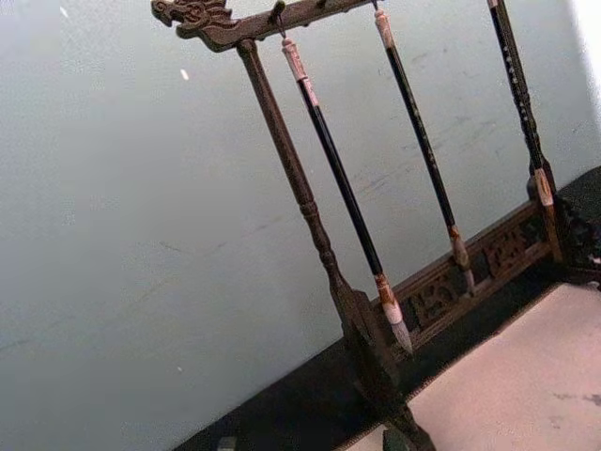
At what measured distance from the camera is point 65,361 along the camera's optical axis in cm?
36.6

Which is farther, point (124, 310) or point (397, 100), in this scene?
point (397, 100)

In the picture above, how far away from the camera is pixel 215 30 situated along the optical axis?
21.7 cm

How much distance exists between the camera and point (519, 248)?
300 millimetres

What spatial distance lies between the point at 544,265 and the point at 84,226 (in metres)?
0.434

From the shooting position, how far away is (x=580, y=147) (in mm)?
535

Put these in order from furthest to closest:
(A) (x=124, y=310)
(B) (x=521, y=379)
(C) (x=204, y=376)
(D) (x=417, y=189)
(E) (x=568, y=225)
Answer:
1. (D) (x=417, y=189)
2. (C) (x=204, y=376)
3. (A) (x=124, y=310)
4. (E) (x=568, y=225)
5. (B) (x=521, y=379)

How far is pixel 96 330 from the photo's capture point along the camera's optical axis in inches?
14.62

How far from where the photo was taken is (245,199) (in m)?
0.396

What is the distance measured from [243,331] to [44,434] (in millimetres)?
220

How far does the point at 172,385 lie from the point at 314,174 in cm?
28.0

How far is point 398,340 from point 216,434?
18.4 centimetres

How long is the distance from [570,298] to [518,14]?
0.366m

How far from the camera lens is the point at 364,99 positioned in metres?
0.418

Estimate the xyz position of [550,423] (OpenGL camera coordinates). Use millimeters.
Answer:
(152, -124, -224)

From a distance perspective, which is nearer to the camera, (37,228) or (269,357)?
(37,228)

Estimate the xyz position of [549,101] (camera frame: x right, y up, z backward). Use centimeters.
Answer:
(34.1, 16.4, -50.4)

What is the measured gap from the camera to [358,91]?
41.4 centimetres

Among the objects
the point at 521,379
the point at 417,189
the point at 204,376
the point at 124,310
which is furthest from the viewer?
the point at 417,189

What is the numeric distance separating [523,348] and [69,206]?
0.407m

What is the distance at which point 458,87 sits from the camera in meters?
0.454

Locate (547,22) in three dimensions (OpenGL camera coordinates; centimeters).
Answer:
(32.0, 25.9, -48.0)

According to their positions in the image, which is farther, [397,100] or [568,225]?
[397,100]
